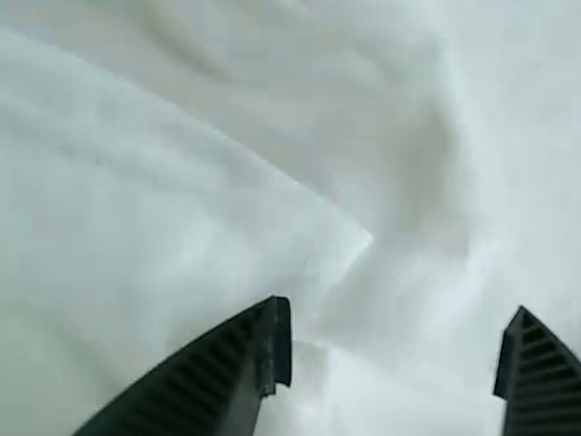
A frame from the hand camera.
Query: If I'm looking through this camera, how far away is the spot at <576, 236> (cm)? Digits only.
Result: 15.8
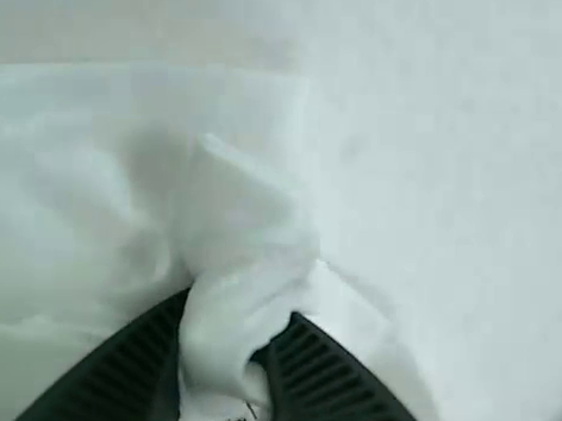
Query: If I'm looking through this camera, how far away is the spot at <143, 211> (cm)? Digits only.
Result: 12.4
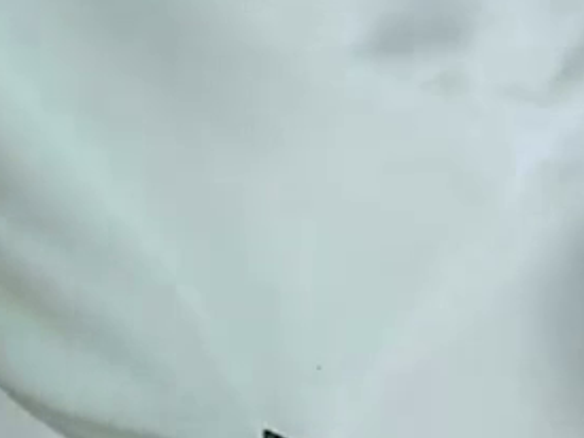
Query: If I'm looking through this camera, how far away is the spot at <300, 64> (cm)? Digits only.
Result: 17.7
